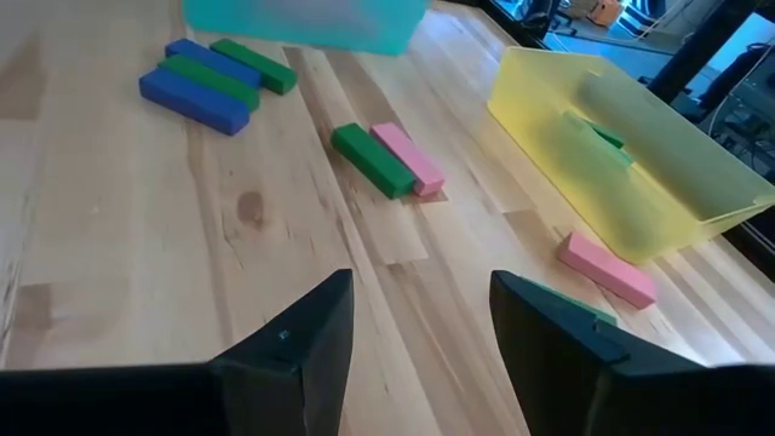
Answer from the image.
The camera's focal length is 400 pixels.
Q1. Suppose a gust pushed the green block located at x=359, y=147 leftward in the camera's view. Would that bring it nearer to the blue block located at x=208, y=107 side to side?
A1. yes

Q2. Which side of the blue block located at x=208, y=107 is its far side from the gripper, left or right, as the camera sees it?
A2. left

